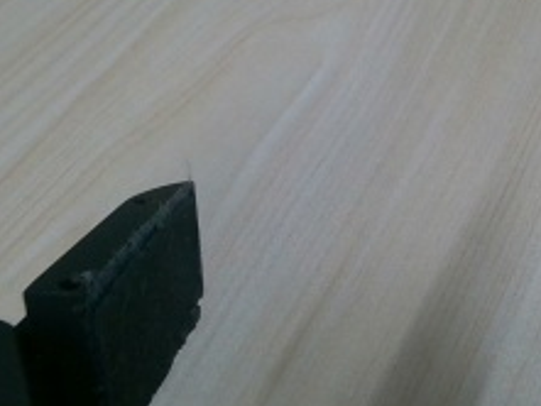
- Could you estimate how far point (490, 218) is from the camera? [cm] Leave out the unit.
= 14.5
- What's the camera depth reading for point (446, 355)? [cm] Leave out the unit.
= 13.2
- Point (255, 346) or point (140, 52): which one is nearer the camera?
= point (255, 346)
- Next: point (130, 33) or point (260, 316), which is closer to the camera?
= point (260, 316)
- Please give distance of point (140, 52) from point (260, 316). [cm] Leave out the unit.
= 10.0
